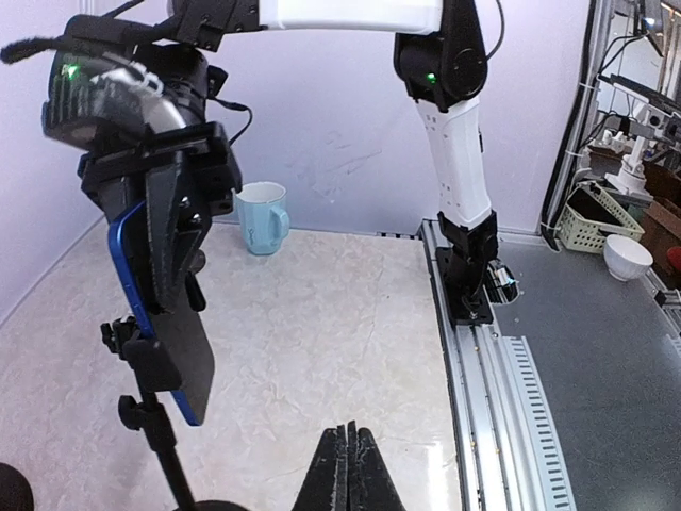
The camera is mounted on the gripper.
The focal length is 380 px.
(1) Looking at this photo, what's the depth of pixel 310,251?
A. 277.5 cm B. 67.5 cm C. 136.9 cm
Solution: B. 67.5 cm
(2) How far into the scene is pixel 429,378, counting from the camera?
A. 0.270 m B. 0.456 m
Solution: B. 0.456 m
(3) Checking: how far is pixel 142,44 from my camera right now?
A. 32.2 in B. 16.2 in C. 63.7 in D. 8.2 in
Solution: D. 8.2 in
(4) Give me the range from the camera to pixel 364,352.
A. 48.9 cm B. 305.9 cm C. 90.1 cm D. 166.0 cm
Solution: A. 48.9 cm
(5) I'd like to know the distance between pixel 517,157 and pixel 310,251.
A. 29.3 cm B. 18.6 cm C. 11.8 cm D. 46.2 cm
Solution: D. 46.2 cm
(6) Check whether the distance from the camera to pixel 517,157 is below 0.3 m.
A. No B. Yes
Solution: A. No
